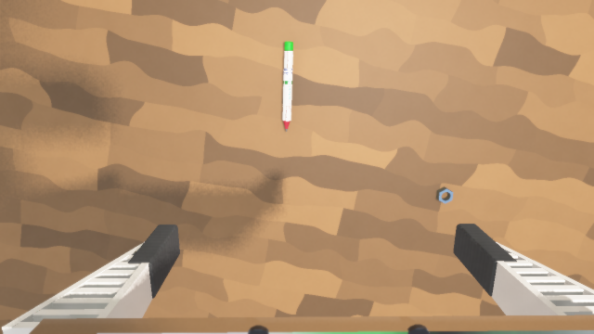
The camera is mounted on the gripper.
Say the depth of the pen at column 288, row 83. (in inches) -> 15.9 inches
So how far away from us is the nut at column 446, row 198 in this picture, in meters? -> 0.450 meters
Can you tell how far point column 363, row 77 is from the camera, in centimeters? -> 41.4 centimeters
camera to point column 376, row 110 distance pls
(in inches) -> 16.7 inches
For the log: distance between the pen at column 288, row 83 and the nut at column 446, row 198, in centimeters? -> 22.9 centimeters
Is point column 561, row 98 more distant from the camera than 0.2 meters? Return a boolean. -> true
